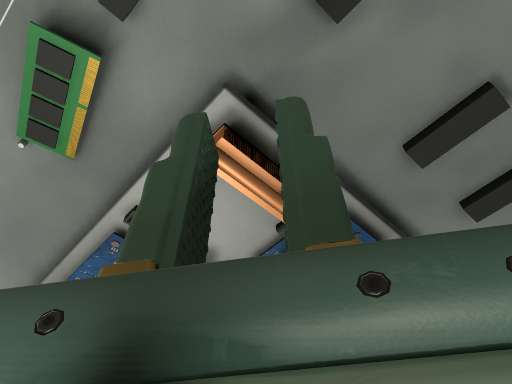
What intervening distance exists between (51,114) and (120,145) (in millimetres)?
36

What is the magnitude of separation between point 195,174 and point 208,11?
0.096 metres

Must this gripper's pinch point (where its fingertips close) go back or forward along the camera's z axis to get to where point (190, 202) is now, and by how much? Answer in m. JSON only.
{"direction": "back", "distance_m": 0.043}

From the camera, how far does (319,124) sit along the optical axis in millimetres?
214

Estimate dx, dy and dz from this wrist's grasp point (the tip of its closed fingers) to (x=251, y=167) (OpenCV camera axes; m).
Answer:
(0.001, 0.011, 0.051)

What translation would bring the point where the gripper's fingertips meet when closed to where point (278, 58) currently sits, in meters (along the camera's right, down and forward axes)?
(0.014, -0.040, 0.042)

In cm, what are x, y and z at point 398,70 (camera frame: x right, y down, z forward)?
(6.8, -5.8, 19.6)

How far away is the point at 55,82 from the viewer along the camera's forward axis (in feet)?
0.611

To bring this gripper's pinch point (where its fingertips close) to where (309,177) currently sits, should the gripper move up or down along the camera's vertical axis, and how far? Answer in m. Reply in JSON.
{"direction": "down", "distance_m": 0.019}

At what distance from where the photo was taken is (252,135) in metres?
0.207

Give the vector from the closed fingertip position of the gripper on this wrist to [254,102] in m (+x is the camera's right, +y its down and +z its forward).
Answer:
(0.003, -0.022, 0.055)

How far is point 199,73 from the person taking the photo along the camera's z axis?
19.7 cm

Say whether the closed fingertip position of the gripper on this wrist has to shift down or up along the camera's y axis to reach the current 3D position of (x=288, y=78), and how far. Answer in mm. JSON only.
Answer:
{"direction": "up", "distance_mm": 32}

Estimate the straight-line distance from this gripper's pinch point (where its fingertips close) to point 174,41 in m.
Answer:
0.067

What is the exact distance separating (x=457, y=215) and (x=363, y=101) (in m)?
0.103

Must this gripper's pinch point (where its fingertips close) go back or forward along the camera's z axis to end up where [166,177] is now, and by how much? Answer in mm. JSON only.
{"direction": "back", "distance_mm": 36}

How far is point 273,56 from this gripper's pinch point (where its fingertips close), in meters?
0.059

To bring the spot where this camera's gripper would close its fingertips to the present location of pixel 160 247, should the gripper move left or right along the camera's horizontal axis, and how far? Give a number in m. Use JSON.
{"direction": "left", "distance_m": 0.018}

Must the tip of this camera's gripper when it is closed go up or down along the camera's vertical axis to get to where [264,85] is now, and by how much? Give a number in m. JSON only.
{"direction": "up", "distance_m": 0.029}

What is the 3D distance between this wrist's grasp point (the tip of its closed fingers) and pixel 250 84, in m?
0.058
